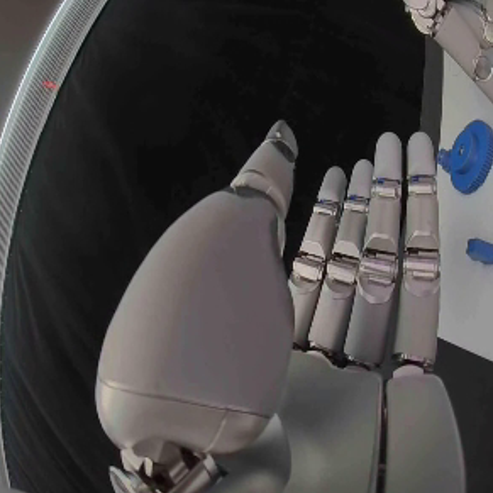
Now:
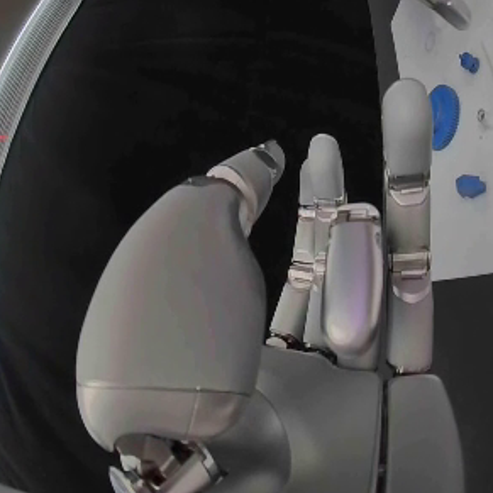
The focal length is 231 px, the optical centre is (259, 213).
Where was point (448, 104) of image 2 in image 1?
[481, 145]
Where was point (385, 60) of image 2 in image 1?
[433, 64]
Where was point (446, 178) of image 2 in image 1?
[461, 232]
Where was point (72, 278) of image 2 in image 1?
[101, 224]
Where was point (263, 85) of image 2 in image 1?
[307, 68]
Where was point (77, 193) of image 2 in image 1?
[114, 146]
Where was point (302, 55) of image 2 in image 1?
[351, 42]
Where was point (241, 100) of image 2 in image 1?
[282, 80]
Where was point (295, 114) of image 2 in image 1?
[336, 104]
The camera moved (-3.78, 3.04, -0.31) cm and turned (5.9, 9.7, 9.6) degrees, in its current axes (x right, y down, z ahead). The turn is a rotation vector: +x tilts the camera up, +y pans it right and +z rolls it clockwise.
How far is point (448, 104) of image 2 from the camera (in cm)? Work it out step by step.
Same point in image 1: (481, 145)
Lens distortion: too large to triangulate
Depth ≈ 18.4 cm
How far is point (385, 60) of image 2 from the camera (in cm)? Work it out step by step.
Same point in image 1: (433, 64)
Lens distortion: too large to triangulate
Depth ≈ 36.5 cm
